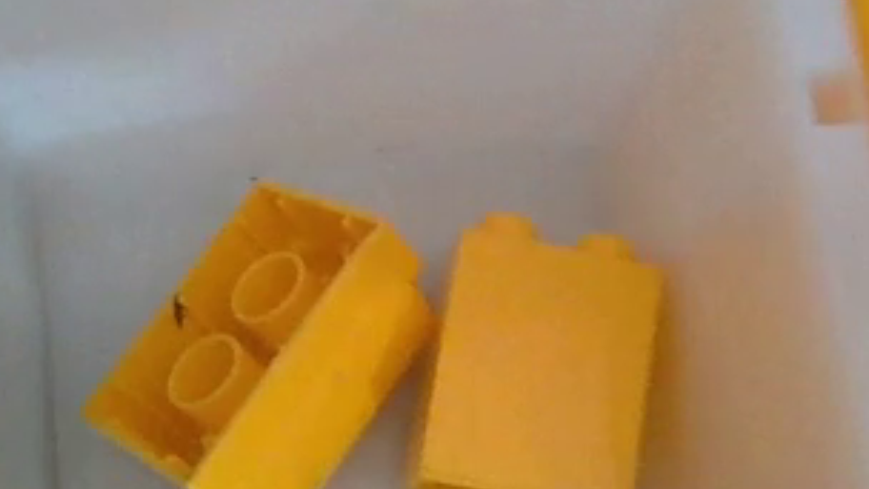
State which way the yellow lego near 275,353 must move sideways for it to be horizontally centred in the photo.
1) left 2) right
2
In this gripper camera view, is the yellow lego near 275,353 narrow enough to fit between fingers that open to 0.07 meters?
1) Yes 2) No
1
